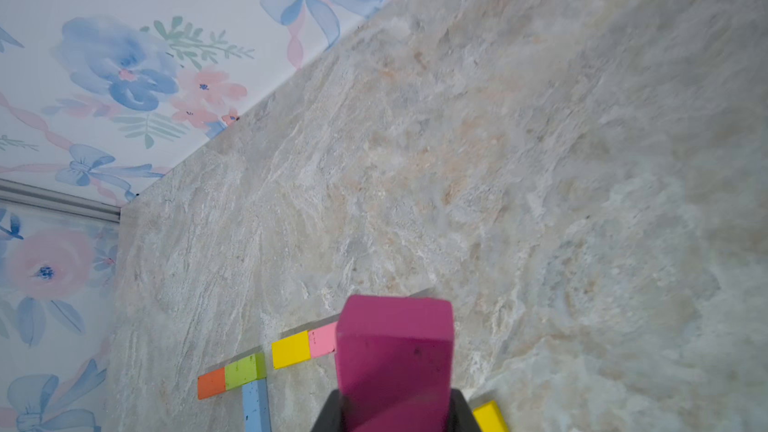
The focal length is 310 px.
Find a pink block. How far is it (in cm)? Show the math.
Pixel: (393, 332)
Edge pixels: (341, 392), (449, 401)
Span in pixels = sqrt((449 - 341)^2 + (401 - 392)^2) = 108 px
Physical span ≈ 2.7 cm
Distance = focal length * physical span / span in pixels = 310 * 2.7 / 108 = 7.8 cm
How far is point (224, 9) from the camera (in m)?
0.417
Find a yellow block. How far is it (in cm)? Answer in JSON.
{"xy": [488, 415], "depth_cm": 25.9}
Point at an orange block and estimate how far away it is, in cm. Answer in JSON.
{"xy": [212, 383], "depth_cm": 41.9}
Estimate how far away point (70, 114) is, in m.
0.500
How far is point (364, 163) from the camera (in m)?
0.394
